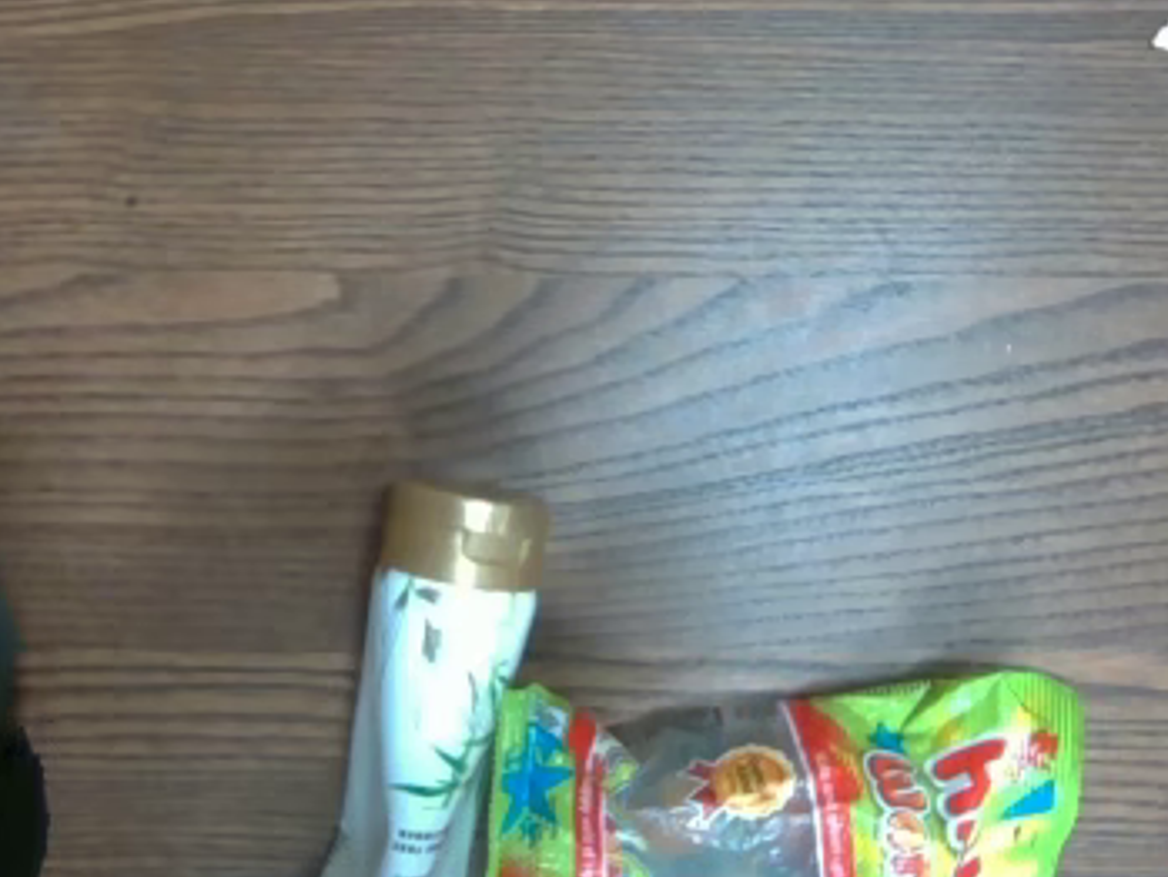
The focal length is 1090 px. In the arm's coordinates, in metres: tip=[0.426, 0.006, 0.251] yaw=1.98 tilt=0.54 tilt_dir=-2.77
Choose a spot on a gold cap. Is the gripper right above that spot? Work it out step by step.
Gold cap: at (466, 533)
Going straight down, the gripper lands at: (579, 571)
Offset right in the image ~ -0.032 m
Offset up in the image ~ 0.014 m
Image right, in the arm's axes = (cos(yaw), sin(yaw)) = (cos(1.98), sin(1.98)) = (-0.398, 0.917)
Image up, in the arm's axes = (-sin(yaw), cos(yaw)) = (-0.917, -0.398)
Move = offset right * image right + offset up * image up = -0.032 * (-0.398, 0.917) + 0.014 * (-0.917, -0.398) = (0.000, -0.035) m
New position = tip + move = (0.426, 0.006) + (0.000, -0.035) = (0.426, -0.029) m
Length of the move = sqrt(0.000**2 + (-0.035)**2) = 0.035 m
Lined up (within 0.02 m)? 0.035 >= 0.02, so no
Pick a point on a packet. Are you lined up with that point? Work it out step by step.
Packet: at (778, 848)
Going straight down, the gripper lands at: (579, 571)
Offset right in the image ~ 0.056 m
Offset up in the image ~ -0.074 m
Image right, in the arm's axes = (cos(yaw), sin(yaw)) = (cos(1.98), sin(1.98)) = (-0.398, 0.917)
Image up, in the arm's axes = (-sin(yaw), cos(yaw)) = (-0.917, -0.398)
Move = offset right * image right + offset up * image up = 0.056 * (-0.398, 0.917) + (-0.074) * (-0.917, -0.398) = (0.046, 0.081) m
New position = tip + move = (0.426, 0.006) + (0.046, 0.081) = (0.472, 0.087) m
Length of the move = sqrt(0.046**2 + 0.081**2) = 0.093 m
Lined up (within 0.02 m)? 0.093 >= 0.02, so no
